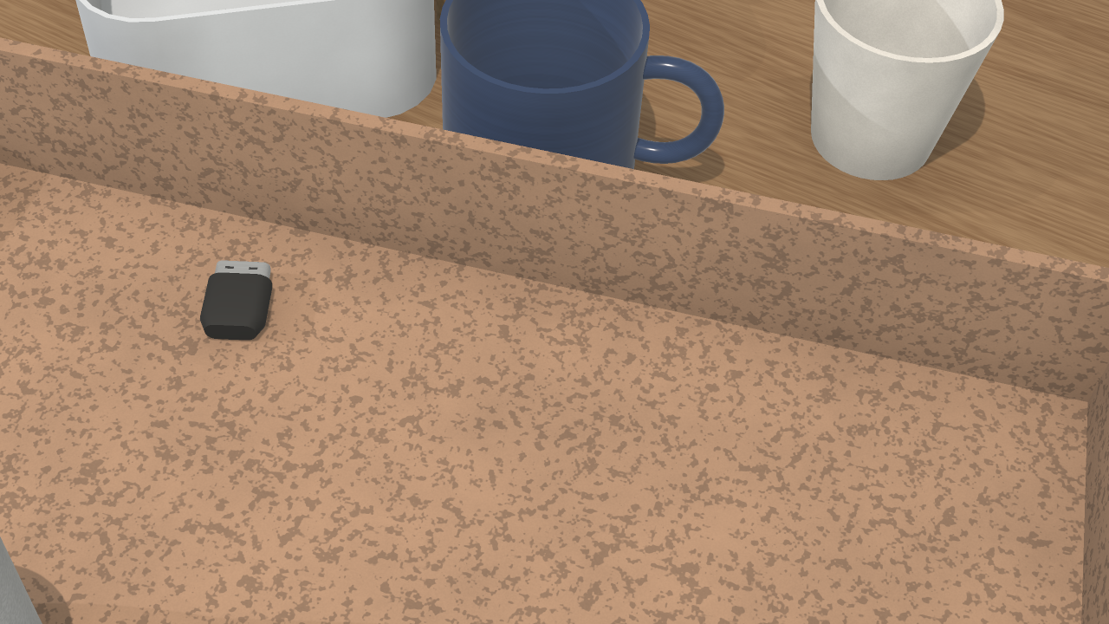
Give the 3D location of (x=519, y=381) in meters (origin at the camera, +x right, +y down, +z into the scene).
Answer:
(-0.014, 0.029, 0.611)

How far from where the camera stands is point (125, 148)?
649 mm

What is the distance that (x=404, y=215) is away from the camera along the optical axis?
2.086 ft

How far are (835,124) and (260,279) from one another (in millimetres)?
269

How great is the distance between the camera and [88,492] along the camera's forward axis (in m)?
0.570

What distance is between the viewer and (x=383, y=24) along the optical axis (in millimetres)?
669

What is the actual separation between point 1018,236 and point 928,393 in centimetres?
11.0

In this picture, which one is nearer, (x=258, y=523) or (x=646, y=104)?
(x=258, y=523)

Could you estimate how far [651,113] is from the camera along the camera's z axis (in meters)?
0.721

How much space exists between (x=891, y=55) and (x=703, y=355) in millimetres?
150

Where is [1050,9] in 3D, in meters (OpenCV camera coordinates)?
(0.263, -0.160, 0.784)

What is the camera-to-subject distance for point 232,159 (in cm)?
63.6

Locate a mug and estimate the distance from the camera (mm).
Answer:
(561, 61), 699 mm

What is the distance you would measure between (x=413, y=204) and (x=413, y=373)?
7.3 cm

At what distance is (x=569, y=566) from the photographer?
558mm

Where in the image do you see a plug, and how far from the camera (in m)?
(236, 300), 0.618 m

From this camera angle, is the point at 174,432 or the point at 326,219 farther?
the point at 326,219

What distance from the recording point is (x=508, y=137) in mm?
623
